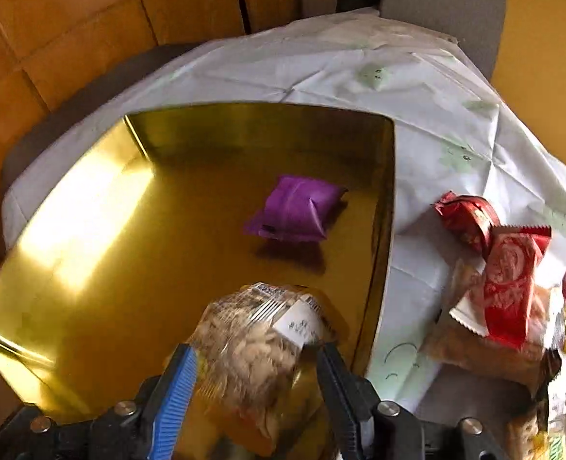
Along the camera's viewing axis, the white tablecloth located at [359, 62] is 36 cm out.
Seen from the camera, the purple packet located at [293, 208] lies at a depth of 19 cm.
From the seed packet located at [262, 359] to the white tablecloth located at [359, 62] it is 40 cm.
Looking at the spot at pixel [172, 25] and the seed packet located at [262, 359], the camera sits closer to the seed packet located at [262, 359].
The spot at pixel [441, 432] is at a depth of 6 cm.
From the lens, the spot at pixel [226, 279] is about 19 cm away.
The distance from the purple packet located at [293, 208] to the spot at pixel [433, 258] is 10 cm.
Comparing the spot at pixel [141, 359] with the spot at pixel [358, 411], the object at greater depth is the spot at pixel [141, 359].
